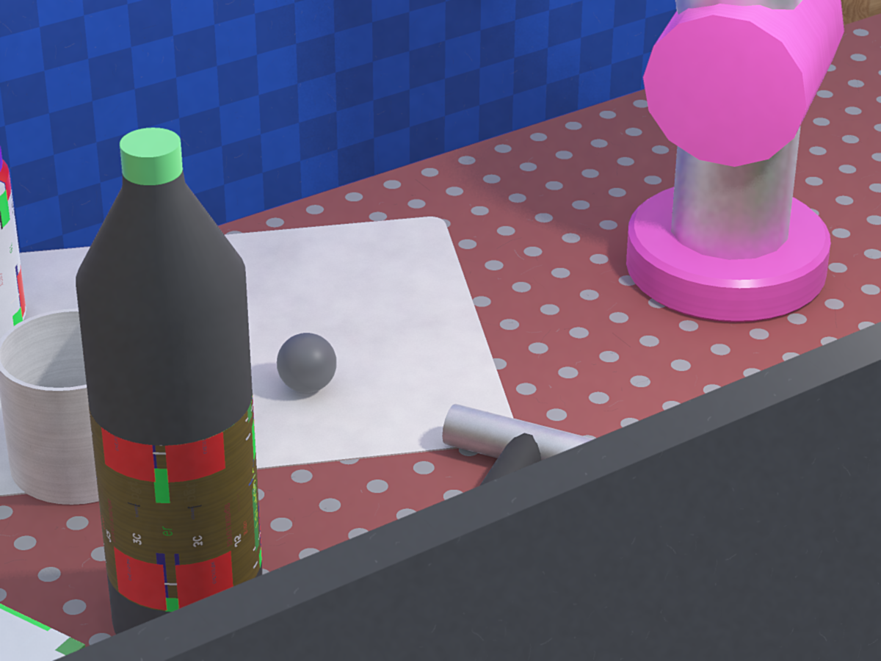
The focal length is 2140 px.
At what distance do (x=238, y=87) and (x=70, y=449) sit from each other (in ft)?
2.246

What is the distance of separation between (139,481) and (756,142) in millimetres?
509

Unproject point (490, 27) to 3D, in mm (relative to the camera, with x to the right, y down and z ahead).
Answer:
(48, -290, 2050)

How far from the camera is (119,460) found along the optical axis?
1133mm

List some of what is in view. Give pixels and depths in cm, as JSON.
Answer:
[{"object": "ball", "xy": [306, 363], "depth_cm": 139.4}]

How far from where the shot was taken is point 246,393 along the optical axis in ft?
3.733

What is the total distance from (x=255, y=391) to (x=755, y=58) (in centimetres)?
39.4

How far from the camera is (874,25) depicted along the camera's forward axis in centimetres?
188.3

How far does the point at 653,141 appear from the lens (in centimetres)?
170.8

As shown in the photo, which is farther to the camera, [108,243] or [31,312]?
[31,312]

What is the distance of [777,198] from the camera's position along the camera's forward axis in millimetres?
1479

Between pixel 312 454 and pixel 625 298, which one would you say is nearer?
pixel 312 454

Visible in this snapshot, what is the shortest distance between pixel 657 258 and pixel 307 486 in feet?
1.049

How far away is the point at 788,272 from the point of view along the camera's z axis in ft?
4.866

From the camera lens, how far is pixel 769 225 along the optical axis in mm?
1488

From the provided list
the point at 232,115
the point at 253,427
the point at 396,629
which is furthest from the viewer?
the point at 232,115

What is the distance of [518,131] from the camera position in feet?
5.646

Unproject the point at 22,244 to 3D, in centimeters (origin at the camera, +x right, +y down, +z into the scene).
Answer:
(-36.5, -7.5, 186.8)
